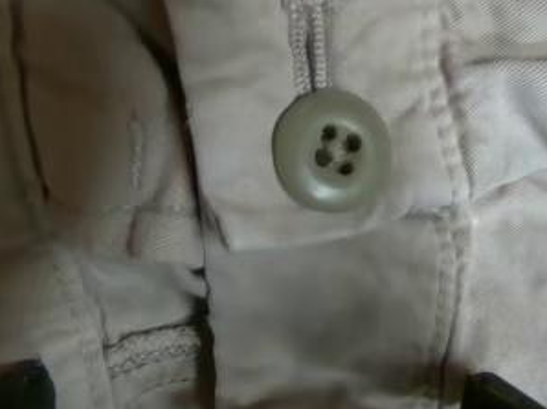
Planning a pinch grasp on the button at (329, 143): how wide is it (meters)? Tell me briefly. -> I'd put it at 0.017 m.
